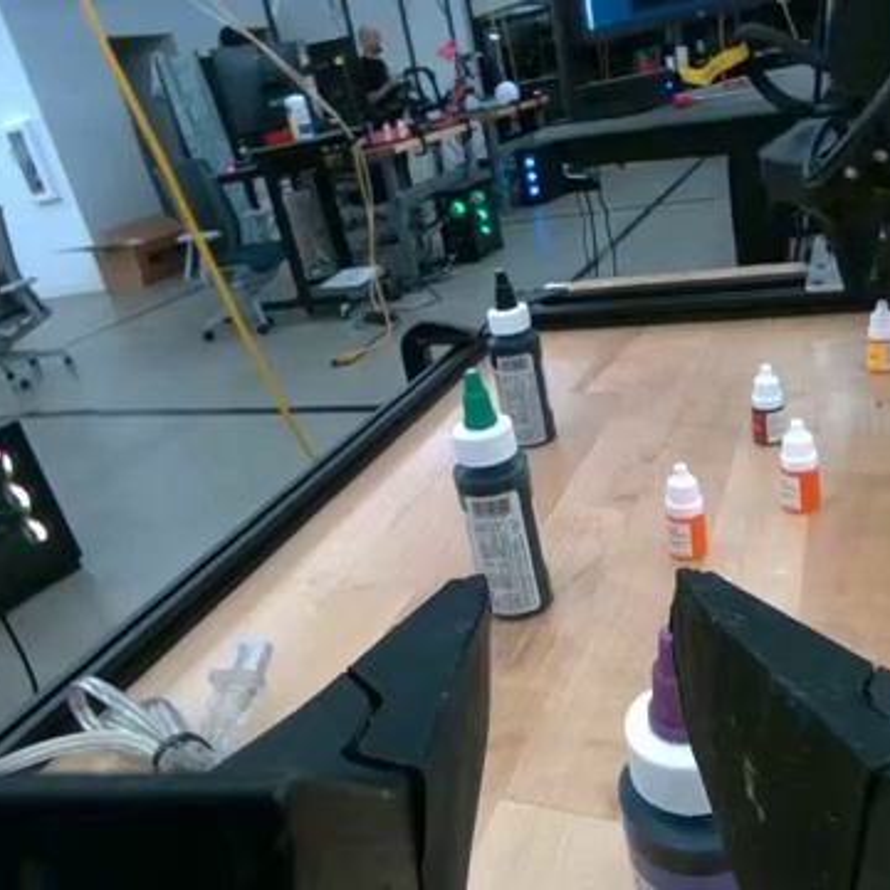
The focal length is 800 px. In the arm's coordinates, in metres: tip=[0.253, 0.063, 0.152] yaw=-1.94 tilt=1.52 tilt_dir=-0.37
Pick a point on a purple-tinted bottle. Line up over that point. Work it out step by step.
Purple-tinted bottle: at (661, 742)
Spot straight below the gripper: below the picture
Gap right in the picture ≈ 0.016 m
Gap up in the picture ≈ 0.074 m
Picture right, in the arm's axes = (cos(yaw), sin(yaw)) = (cos(-1.94), sin(-1.94)) = (-0.361, -0.933)
Picture up, in the arm's axes = (-sin(yaw), cos(yaw)) = (0.933, -0.361)
Move = gap right × picture right + gap up × picture up = 0.016 × (-0.361, -0.933) + 0.074 × (0.933, -0.361) = (0.063, -0.042) m
New position = tip + move = (0.253, 0.063) + (0.063, -0.042) = (0.316, 0.021) m
Length of the move = √(0.063² + (-0.042)²) = 0.076 m
Lined up before the move (within 0.02 m)? 0.076 ≥ 0.02, so no
